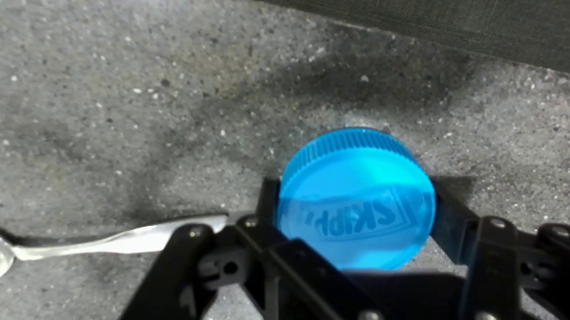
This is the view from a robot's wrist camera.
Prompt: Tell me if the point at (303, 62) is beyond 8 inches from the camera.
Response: no

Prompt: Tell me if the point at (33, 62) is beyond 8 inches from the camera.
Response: no

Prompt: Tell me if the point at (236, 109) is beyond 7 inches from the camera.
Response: no

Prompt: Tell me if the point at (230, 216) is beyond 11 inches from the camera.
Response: no

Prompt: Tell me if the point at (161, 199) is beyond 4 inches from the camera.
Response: yes

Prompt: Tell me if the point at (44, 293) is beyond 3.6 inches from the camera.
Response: yes

